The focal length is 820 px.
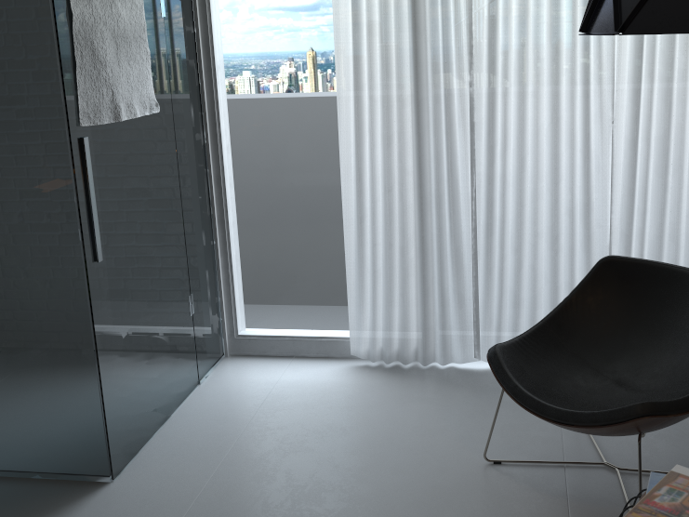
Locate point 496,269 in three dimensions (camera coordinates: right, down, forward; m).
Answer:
(0.71, 0.05, 3.80)

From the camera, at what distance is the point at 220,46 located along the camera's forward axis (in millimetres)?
3884

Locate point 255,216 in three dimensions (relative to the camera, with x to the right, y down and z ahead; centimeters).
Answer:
(-44, -21, 408)

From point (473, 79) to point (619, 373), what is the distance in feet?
4.59

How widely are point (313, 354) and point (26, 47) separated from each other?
206 centimetres

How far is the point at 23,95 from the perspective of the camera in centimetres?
279

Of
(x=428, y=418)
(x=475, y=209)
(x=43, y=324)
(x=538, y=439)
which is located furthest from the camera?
(x=475, y=209)

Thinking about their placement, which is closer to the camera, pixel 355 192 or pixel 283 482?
pixel 283 482

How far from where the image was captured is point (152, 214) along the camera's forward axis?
3.42 metres

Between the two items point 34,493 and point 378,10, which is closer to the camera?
point 34,493

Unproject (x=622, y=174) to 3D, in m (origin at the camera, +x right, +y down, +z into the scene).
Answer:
(1.23, -0.37, 3.56)

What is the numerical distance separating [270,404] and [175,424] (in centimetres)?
41

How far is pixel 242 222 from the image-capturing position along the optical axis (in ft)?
13.5

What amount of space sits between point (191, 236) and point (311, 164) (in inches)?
26.1

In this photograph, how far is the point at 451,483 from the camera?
2965 millimetres

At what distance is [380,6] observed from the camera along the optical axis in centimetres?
352

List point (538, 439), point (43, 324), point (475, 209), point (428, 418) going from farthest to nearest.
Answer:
point (475, 209), point (428, 418), point (538, 439), point (43, 324)

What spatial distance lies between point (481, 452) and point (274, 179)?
165 cm

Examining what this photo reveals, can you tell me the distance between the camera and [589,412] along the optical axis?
101 inches

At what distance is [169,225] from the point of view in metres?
3.58

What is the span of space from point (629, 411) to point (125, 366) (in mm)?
1851

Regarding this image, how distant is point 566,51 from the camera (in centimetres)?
347

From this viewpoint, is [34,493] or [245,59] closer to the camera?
[34,493]
